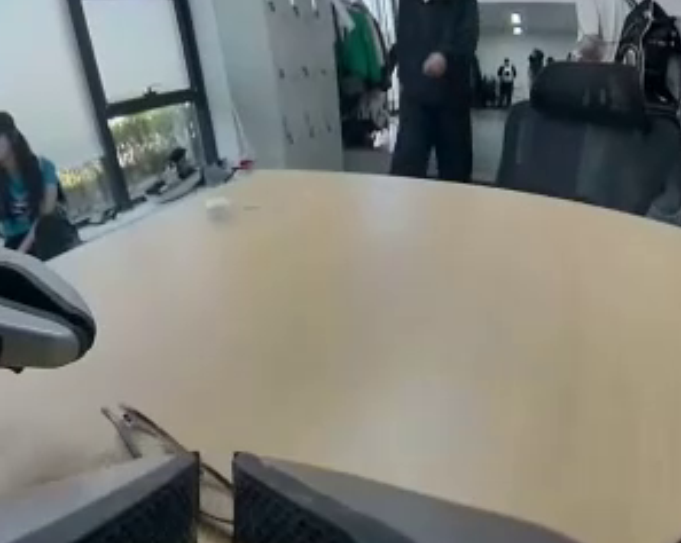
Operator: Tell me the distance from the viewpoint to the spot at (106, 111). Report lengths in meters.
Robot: Approximately 1.772 m.
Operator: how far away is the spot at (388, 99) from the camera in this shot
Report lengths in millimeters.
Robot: Close to 4006 mm.
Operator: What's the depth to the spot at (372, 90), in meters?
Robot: I'd say 3.598 m.
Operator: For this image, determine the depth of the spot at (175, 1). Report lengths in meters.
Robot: It's roughly 2.032 m from the lens.
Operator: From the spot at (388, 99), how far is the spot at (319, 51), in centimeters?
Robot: 166.1 cm
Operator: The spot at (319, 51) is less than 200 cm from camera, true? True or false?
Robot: False
